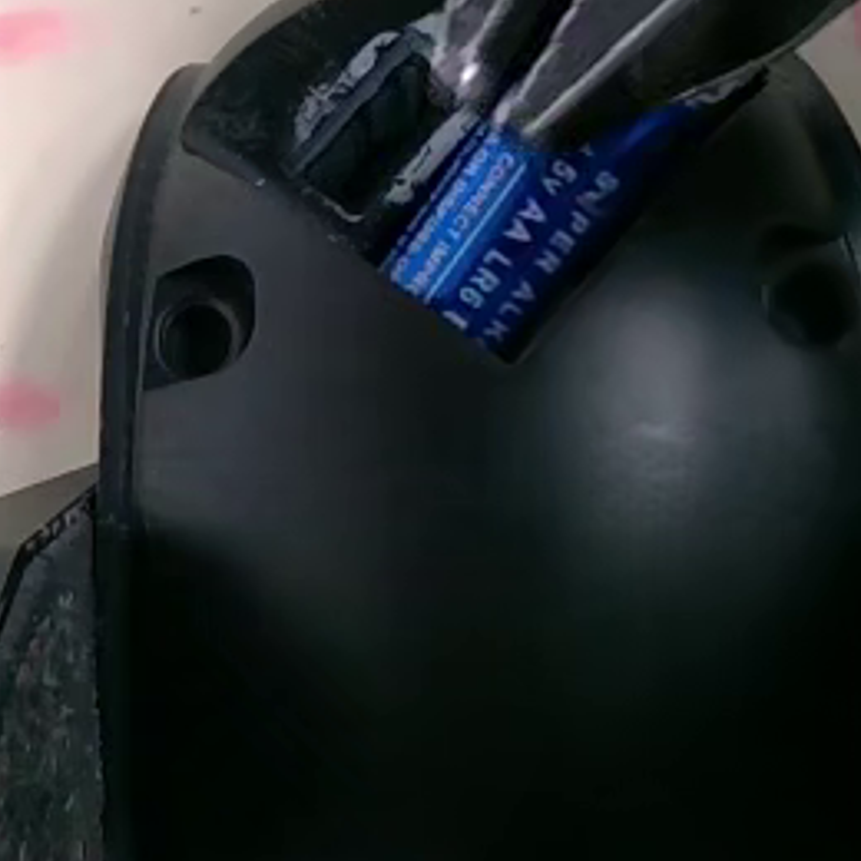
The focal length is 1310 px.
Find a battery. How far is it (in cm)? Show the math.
Location: (538, 226)
Endpoints: (478, 139), (601, 239)
Apparent span = sqrt((601 - 478)^2 + (239 - 139)^2) = 159 px
Physical span: about 1.0 cm
Distance = focal length * physical span / apparent span = 1310 * 1.0 / 159 = 8.2 cm
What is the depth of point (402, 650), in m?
0.079
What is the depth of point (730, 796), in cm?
7.8
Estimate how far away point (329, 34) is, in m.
0.093
